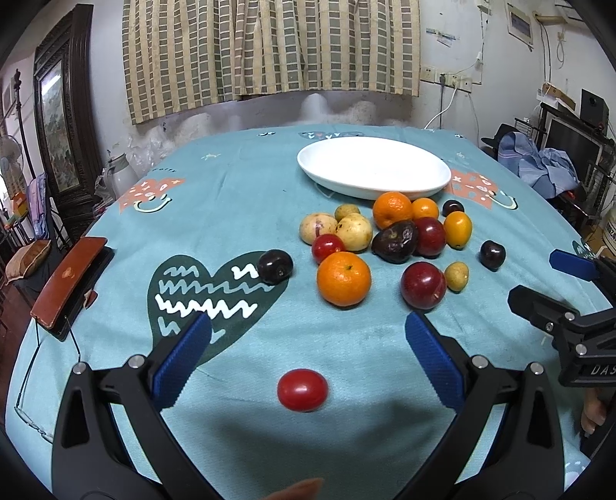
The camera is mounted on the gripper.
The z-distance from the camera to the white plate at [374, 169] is 15.1 in.
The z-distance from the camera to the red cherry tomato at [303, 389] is 4.7 in.
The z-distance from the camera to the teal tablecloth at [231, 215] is 11.6 in.
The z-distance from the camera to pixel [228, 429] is 4.4 in.
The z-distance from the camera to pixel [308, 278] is 8.4 in.
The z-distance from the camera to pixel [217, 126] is 41.1 in.
